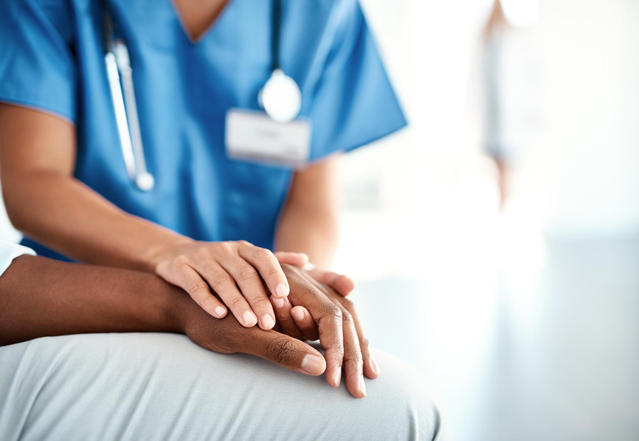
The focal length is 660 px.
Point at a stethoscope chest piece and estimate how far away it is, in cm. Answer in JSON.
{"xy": [281, 97], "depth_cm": 56.5}
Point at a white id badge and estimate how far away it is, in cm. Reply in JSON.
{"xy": [266, 138], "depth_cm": 57.0}
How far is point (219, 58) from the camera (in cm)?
55.1
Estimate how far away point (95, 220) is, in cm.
45.3
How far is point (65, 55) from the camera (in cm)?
51.0
